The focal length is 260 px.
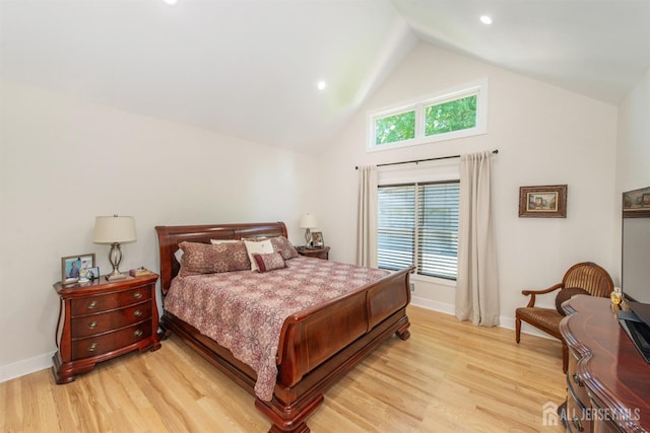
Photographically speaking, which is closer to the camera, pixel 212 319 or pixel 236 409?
pixel 236 409

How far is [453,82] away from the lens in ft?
12.3

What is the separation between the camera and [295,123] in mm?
4246

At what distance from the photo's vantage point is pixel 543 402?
6.72ft

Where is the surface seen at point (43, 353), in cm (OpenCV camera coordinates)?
(-265, 129, 249)

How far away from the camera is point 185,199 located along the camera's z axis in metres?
3.50

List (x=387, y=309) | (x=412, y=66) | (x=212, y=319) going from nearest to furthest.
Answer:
(x=212, y=319)
(x=387, y=309)
(x=412, y=66)

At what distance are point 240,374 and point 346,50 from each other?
3765 millimetres

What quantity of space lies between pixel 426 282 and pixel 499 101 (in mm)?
2656

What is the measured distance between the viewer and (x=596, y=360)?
44.4 inches

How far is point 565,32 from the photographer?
6.42ft

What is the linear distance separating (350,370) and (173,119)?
3529 millimetres

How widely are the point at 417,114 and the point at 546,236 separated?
239 centimetres

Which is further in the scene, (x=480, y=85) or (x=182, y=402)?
(x=480, y=85)

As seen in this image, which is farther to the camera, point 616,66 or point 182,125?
point 182,125

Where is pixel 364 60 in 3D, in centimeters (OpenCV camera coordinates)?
(55, -219, 371)

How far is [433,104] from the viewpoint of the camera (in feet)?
13.1

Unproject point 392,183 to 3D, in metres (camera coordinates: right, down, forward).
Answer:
(1.11, -0.55, 4.34)

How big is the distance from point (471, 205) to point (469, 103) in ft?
4.72

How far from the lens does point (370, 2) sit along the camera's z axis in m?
2.90

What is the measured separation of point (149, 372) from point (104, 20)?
3.02m

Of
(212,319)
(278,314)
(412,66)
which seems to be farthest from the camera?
(412,66)

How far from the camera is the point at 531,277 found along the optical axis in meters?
3.22
